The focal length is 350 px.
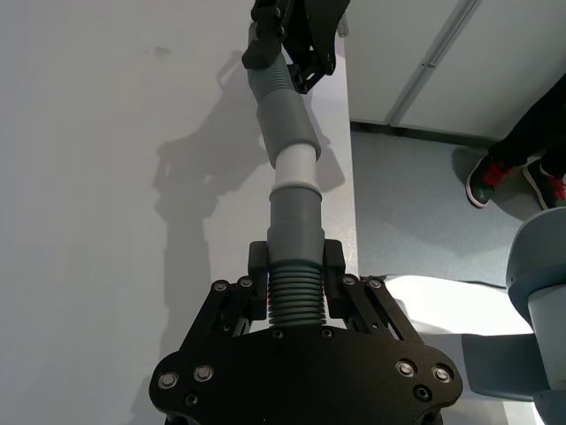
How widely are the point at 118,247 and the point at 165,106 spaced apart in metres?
0.146

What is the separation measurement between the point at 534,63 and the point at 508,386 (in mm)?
1082

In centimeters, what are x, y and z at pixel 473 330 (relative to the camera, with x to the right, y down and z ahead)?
(46.2, 28.3, 83.3)

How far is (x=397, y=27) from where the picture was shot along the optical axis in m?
1.049

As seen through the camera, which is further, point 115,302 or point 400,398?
point 115,302

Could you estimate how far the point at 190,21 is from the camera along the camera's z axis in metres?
0.391

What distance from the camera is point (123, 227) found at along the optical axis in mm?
271

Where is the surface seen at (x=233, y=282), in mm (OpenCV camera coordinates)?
(-38, 53, 268)

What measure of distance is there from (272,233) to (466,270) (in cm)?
130.5

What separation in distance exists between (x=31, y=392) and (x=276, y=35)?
10.34 inches

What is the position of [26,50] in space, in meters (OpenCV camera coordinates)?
(-0.249, -0.159, 0.336)

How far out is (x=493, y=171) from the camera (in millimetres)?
1378

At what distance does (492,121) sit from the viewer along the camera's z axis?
1.406m

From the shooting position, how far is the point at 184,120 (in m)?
0.329

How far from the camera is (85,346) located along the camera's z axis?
227 millimetres

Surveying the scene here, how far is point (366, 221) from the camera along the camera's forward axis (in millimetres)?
1267

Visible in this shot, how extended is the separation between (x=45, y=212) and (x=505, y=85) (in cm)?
145.7

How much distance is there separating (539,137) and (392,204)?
544mm

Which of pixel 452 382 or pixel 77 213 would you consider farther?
pixel 77 213

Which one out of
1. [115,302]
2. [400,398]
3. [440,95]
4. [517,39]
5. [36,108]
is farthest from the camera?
[440,95]

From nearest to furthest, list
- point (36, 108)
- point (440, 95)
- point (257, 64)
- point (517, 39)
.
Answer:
point (257, 64), point (36, 108), point (517, 39), point (440, 95)

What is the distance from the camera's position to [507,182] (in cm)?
150.5

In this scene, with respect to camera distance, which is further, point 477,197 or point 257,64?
point 477,197
